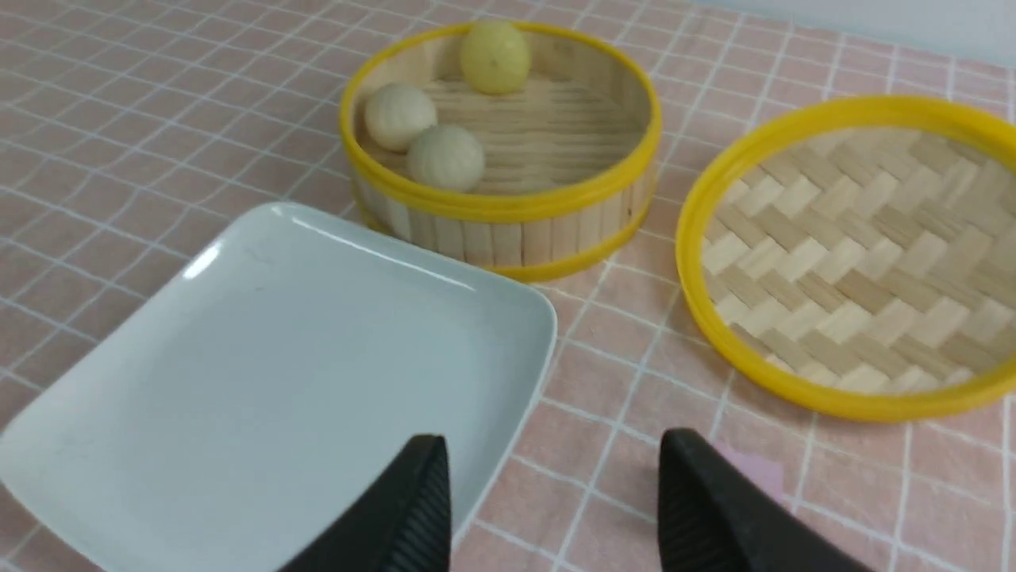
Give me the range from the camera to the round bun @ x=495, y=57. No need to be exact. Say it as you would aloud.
Twenty-two inches.
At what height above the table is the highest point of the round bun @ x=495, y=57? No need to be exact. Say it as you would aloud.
Three inches.
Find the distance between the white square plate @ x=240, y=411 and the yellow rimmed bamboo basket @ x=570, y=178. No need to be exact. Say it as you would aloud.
Ten inches.
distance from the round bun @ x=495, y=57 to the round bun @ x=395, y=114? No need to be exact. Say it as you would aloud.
Four inches.
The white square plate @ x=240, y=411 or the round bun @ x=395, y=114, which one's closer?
The white square plate.
